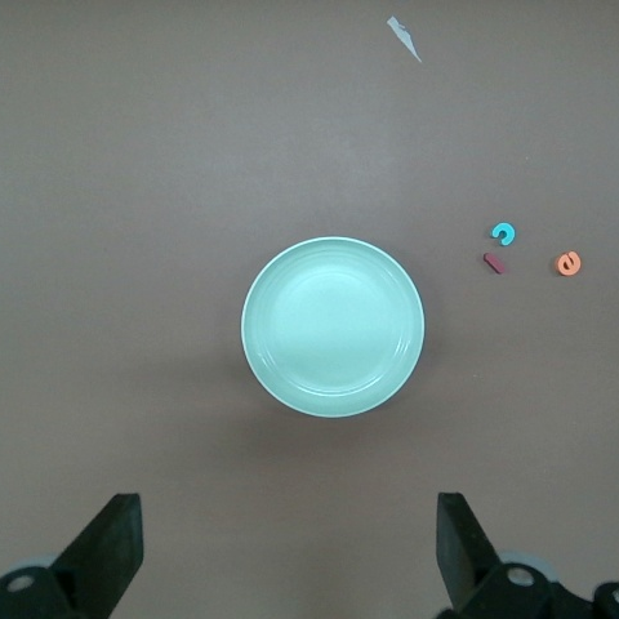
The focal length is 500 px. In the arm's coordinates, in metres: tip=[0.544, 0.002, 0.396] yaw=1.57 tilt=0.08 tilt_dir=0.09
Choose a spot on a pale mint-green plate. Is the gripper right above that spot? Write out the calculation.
Pale mint-green plate: at (334, 316)
Where the gripper would land: (310, 311)
Error right in the picture ≈ 0.027 m
Error up in the picture ≈ -0.007 m
Picture right, in the arm's axes = (cos(yaw), sin(yaw)) = (cos(1.57), sin(1.57)) = (0.001, 1.000)
Picture up, in the arm's axes = (-sin(yaw), cos(yaw)) = (-1.000, 0.001)
Move = error right × picture right + error up × picture up = 0.027 × (0.001, 1.000) + (-0.007) × (-1.000, 0.001) = (0.007, 0.027) m
New position = tip + move = (0.544, 0.002) + (0.007, 0.027) = (0.551, 0.029) m
Distance to move = √(0.007² + 0.027²) = 0.028 m
Lined up (within 0.02 m)? 0.028 ≥ 0.02, so no
